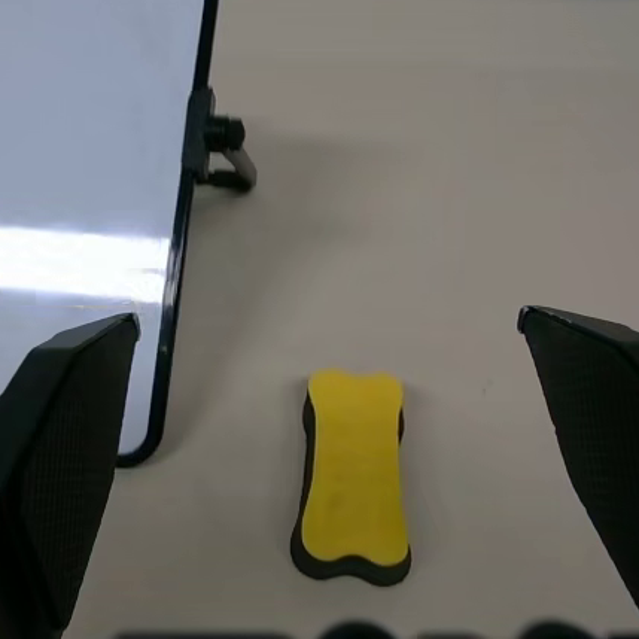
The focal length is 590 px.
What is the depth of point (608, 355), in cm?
7.8
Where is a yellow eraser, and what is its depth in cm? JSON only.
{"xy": [352, 523], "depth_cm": 19.0}
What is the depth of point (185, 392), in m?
0.240
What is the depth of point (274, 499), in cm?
20.9
